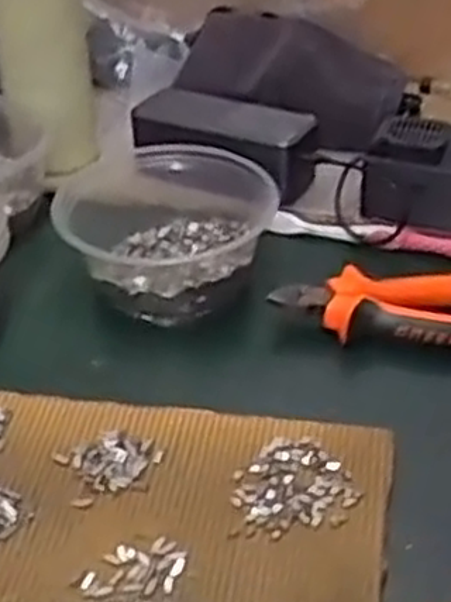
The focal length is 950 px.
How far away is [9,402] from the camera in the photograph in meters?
0.53

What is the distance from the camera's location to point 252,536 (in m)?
0.44

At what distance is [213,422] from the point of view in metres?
0.51

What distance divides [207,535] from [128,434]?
0.08 m

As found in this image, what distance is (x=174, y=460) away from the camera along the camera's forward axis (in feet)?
1.60

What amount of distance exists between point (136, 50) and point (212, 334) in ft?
1.09

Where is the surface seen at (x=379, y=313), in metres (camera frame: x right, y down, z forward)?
(0.091, 0.008, 0.558)

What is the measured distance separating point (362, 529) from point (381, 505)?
0.062ft

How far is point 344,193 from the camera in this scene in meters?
0.66

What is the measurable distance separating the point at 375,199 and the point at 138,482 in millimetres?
284

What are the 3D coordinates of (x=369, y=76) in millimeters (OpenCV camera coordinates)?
(111, -168, 749)

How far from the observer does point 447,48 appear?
2.779 ft

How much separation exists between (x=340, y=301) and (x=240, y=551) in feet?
0.62

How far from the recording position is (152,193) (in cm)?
71.2

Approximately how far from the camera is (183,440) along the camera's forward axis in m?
0.50

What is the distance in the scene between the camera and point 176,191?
0.71 meters

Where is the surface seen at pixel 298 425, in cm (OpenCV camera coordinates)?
(3.9, 6.7, 50.3)
